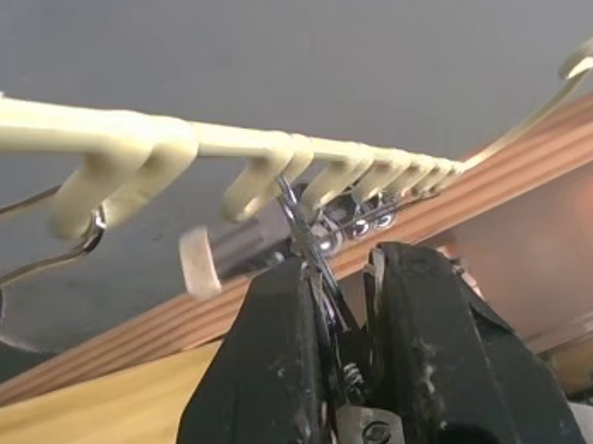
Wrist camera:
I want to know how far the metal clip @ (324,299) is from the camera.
9 centimeters from the camera.
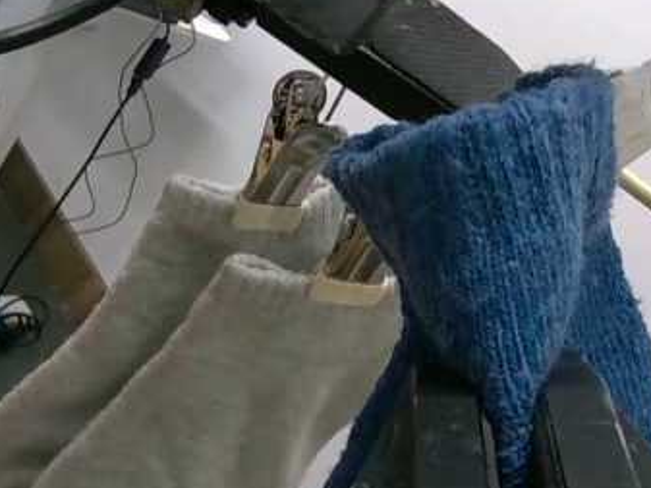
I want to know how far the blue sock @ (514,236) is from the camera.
7 centimeters from the camera.
